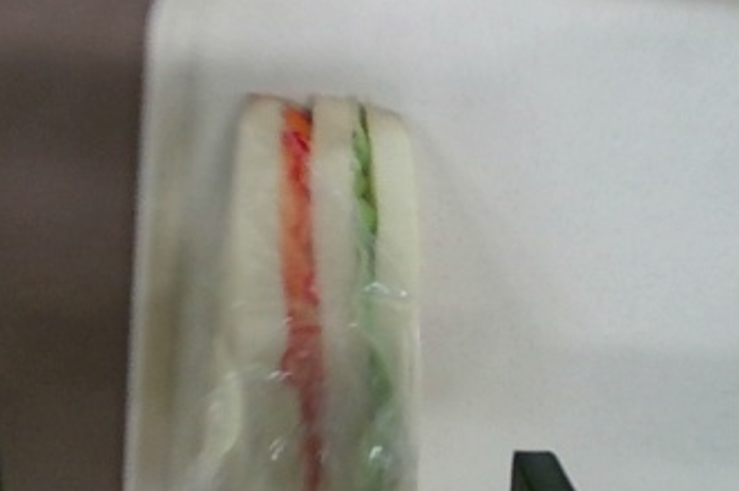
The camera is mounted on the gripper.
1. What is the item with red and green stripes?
It is a sandwich in clear plastic wrap.
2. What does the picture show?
A sandwich with red and green fillings, wrapped in clear plastic, lies on a white surface, with a dark tip poking in at the bottom edge.
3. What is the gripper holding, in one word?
Nothing
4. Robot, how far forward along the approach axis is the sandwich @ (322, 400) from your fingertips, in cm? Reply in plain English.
Ignoring sideways offset, the sandwich @ (322, 400) is ahead of the fingertips along the tool axis by 4.0 centimeters.
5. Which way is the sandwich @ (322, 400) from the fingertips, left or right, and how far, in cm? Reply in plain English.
Centering the tool tip on the sandwich @ (322, 400) calls for a sideways translation of 1.1 centimeters to the right.
